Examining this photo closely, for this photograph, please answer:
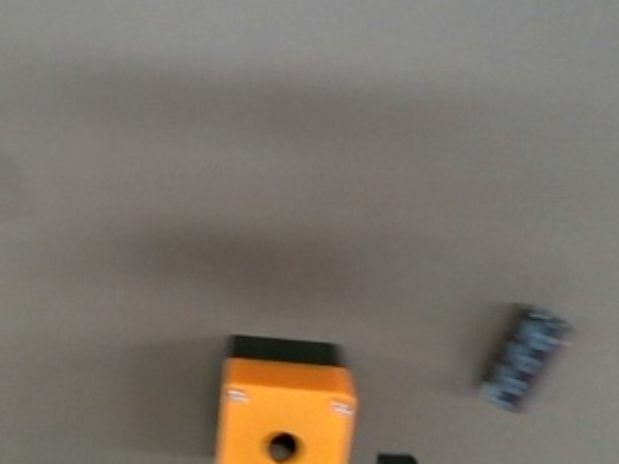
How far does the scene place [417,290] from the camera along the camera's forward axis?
1.604 feet

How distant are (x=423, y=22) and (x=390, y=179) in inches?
3.65

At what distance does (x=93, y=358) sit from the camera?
490mm

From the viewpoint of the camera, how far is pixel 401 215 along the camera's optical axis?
1.546ft

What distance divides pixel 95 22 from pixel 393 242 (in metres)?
0.221

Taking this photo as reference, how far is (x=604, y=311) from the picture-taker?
1.650 feet

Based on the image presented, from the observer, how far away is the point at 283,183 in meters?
0.459

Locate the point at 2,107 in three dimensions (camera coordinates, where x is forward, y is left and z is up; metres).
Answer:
(0.430, 0.182, 0.074)

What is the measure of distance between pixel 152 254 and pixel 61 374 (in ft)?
0.351

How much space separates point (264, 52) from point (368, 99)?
66mm

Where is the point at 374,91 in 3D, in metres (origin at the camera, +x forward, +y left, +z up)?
(0.444, -0.036, 0.081)

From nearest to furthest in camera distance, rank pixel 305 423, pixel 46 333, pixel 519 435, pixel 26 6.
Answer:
pixel 26 6
pixel 305 423
pixel 46 333
pixel 519 435

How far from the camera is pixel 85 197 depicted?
453 mm

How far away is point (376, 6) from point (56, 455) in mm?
361

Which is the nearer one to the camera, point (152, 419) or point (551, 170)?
point (551, 170)

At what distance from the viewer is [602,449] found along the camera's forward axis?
0.538 metres

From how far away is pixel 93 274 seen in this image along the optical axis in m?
0.470

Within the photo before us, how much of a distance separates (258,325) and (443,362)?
12.1 cm

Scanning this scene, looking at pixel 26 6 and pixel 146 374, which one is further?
pixel 146 374

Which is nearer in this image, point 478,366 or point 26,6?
point 26,6

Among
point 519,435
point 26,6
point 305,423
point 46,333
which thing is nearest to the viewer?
point 26,6

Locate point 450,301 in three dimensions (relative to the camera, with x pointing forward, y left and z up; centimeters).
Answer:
(49.3, -8.7, -4.3)

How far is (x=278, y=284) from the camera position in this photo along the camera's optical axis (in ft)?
1.578
